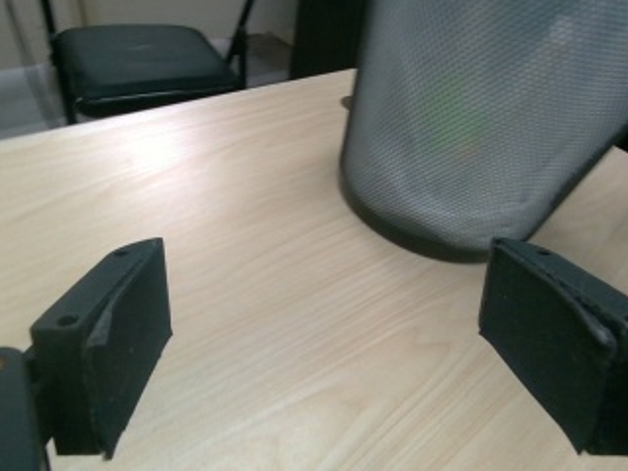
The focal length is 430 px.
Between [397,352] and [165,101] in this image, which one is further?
[165,101]

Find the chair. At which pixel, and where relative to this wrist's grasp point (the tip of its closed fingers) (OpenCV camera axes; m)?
(132, 59), offset (-0.448, -0.439, 0.895)

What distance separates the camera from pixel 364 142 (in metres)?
0.353

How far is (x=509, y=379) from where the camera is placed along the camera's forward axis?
286 mm

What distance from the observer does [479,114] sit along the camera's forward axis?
28.1 centimetres

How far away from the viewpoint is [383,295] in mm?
316

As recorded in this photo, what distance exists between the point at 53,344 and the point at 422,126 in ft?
0.945

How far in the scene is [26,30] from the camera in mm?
1161

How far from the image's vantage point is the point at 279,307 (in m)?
0.291

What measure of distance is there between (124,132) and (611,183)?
0.527 metres

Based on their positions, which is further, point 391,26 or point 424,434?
point 391,26

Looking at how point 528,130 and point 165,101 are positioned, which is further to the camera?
point 165,101

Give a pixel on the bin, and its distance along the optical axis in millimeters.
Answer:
(495, 128), 282 millimeters

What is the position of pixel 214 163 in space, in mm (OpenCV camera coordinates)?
(-93, -67, 392)

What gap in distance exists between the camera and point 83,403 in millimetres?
62

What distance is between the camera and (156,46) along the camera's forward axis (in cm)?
108.4

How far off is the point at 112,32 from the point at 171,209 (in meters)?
1.007

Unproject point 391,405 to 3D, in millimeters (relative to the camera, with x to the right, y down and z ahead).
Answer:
(46, 101, 256)

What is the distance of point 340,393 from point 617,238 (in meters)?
0.332
